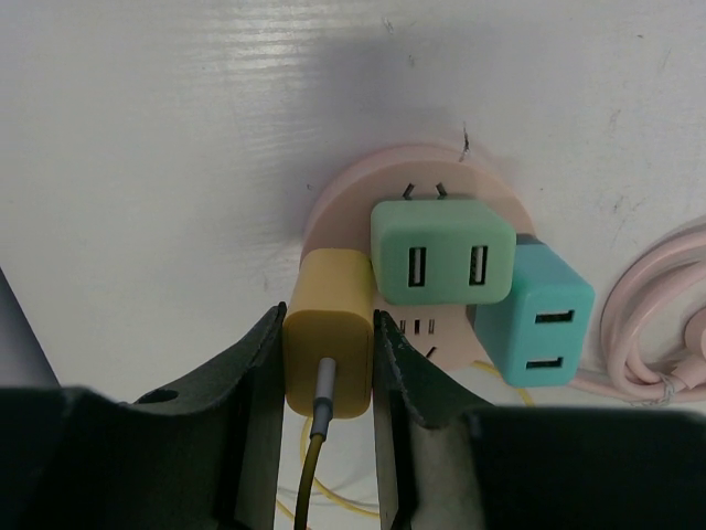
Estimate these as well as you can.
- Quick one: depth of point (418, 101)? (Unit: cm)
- About 17.7 cm
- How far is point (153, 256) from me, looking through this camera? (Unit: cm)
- About 20.2 cm
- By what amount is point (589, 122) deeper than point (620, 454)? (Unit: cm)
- About 15.1 cm
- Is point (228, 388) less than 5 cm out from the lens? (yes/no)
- No
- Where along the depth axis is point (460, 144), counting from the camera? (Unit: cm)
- About 18.5 cm
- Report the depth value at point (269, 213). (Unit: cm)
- About 19.5 cm
